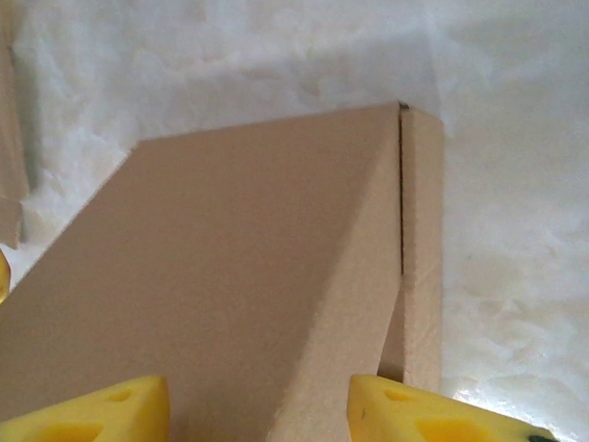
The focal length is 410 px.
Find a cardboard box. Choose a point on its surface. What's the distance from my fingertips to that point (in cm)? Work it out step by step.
Where the fingertips would meet: pixel (258, 395), depth ≈ 9.3 cm
Cardboard box: pixel (229, 267), depth ≈ 13.1 cm
Forward = object depth − fingertip depth = 13.1 − 9.3 = 3.8 cm
Right of the fingertips ≈ -0.9 cm
Down from the fingertips ≈ -2.7 cm
Distance = √(forward² + right² + down²) = √(3.8² + (-0.9)² + (-2.7)²) = 4.7 cm
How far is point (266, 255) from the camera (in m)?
0.128
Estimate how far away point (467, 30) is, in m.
0.170
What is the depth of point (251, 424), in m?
0.093
